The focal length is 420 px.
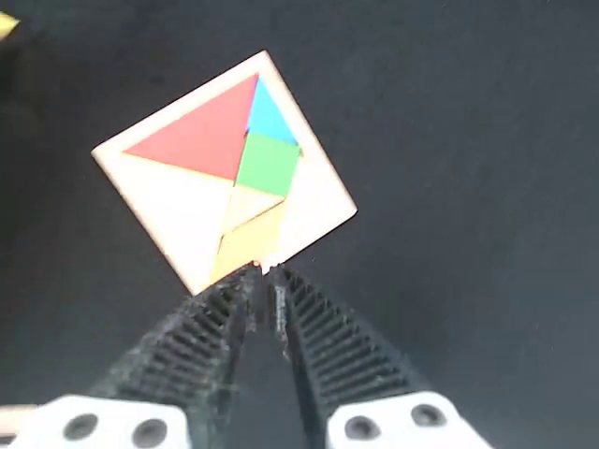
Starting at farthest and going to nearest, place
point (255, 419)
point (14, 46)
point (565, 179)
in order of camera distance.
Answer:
point (565, 179) → point (255, 419) → point (14, 46)

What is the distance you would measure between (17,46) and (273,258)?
7.54 inches

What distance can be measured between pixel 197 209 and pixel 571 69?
0.31 metres

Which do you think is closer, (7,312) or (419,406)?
(419,406)

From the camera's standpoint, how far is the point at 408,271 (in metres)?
0.31

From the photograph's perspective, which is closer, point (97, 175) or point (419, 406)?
point (419, 406)

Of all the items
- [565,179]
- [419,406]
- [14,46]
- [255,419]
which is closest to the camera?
[419,406]

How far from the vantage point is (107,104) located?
24.9 centimetres

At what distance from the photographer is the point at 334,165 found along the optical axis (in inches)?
11.39

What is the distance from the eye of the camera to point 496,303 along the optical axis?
0.33 m

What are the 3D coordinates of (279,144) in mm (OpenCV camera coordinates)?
(-19, -52, 274)

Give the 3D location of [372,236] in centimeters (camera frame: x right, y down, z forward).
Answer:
(4.6, 0.8, 30.1)

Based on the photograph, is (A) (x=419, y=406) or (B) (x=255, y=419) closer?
(A) (x=419, y=406)

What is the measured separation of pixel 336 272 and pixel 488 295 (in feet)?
0.41

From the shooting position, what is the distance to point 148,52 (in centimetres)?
25.3

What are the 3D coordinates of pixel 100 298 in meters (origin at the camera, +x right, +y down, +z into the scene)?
(-0.127, 0.045, 0.258)

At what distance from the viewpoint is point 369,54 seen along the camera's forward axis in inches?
11.43

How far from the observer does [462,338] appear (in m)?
0.33

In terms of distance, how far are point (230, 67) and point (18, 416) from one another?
25.0 centimetres

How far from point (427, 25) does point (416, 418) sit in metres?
0.29

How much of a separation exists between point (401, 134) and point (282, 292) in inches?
8.32

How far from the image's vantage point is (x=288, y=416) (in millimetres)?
296

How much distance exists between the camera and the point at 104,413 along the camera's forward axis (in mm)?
75
